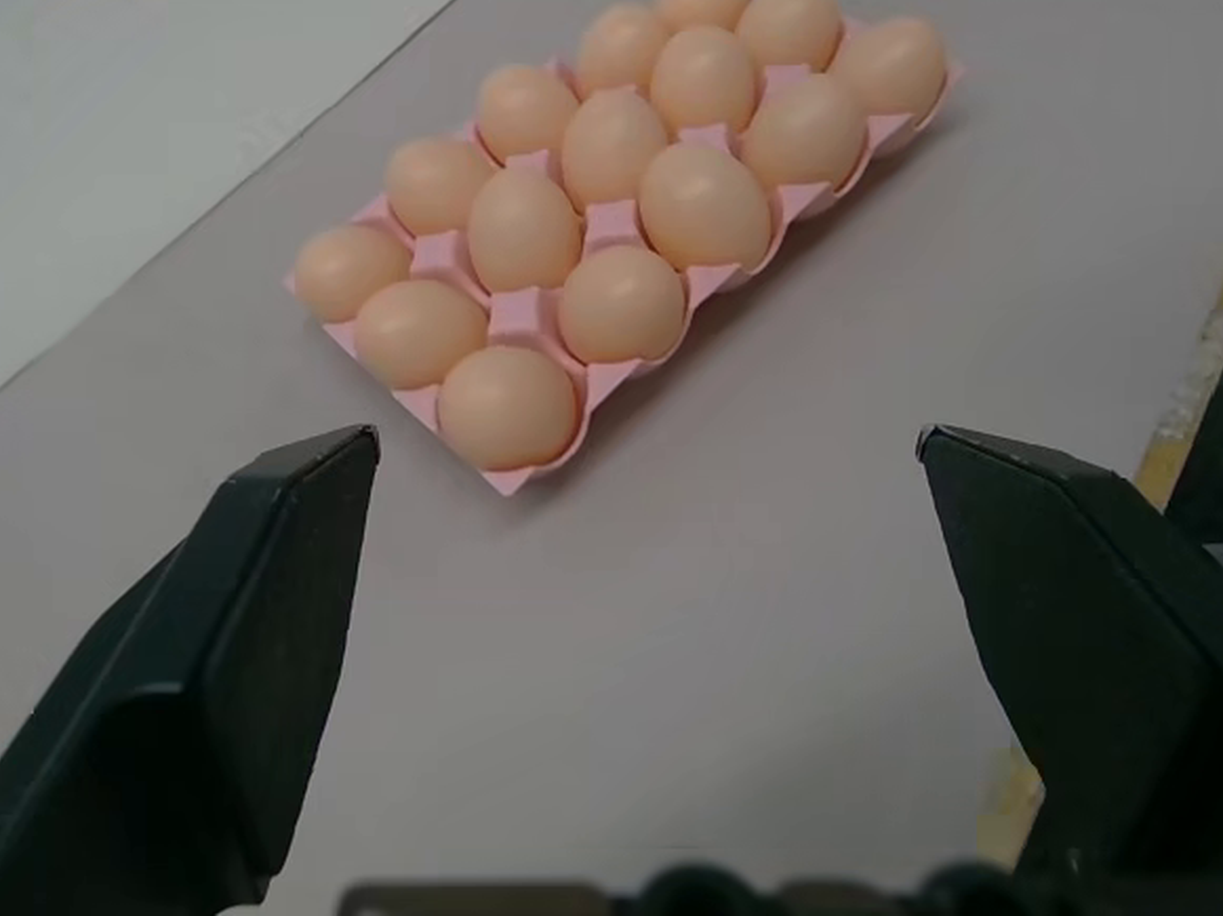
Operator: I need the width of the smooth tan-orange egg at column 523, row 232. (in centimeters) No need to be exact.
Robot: Around 4 cm
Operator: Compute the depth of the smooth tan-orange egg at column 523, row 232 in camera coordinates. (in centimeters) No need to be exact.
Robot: Around 27 cm
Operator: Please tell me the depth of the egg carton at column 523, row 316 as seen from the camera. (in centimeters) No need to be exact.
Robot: Around 27 cm
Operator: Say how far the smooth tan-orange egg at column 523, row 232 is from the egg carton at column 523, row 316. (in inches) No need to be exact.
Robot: Around 1 in
